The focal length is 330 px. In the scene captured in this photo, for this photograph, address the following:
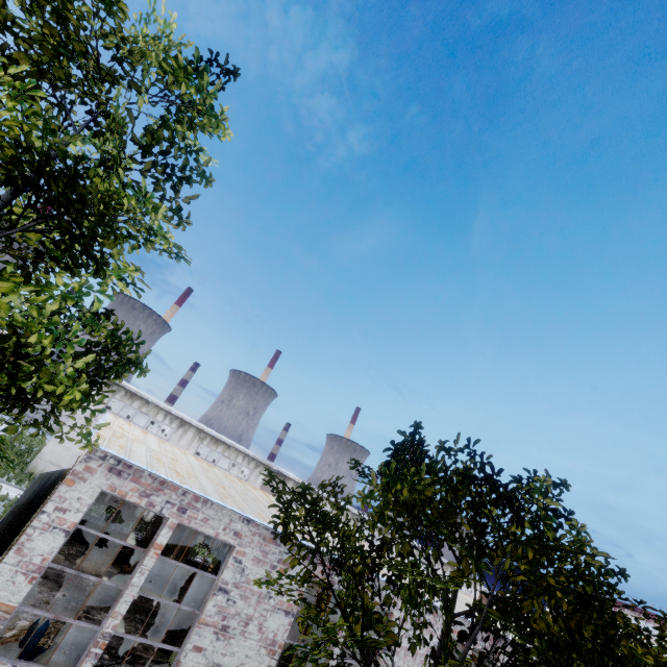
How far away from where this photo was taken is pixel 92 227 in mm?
4168

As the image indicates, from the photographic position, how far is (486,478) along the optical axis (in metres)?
4.93

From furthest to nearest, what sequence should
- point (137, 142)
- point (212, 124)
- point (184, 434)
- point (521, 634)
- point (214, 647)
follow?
point (184, 434) > point (214, 647) > point (212, 124) > point (137, 142) > point (521, 634)

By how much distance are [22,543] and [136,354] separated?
4.54 m

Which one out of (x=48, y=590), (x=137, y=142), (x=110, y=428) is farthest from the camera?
(x=48, y=590)

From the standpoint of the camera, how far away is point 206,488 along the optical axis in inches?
379

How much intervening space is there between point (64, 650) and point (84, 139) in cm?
1186

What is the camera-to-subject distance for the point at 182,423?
28875 millimetres

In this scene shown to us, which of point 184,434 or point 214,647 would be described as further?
point 184,434

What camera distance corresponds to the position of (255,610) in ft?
29.3

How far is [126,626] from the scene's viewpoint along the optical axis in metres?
11.6

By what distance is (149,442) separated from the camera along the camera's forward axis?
11.6 m

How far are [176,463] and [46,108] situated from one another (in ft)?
31.9

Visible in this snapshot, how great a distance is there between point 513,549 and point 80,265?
739 cm

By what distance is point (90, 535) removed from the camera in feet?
54.6

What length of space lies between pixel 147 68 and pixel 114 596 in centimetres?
1756

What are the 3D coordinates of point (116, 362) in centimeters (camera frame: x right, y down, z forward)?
(-386, 51, 593)

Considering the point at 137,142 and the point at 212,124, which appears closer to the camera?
the point at 137,142

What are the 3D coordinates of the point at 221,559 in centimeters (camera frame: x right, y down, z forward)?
(-616, 1240, 1833)

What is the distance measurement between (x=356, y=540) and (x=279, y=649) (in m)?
5.62

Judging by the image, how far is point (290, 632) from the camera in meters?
17.1

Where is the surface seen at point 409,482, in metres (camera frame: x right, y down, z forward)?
(1.36, 2.67, 6.00)

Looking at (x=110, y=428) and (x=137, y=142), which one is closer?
(x=137, y=142)
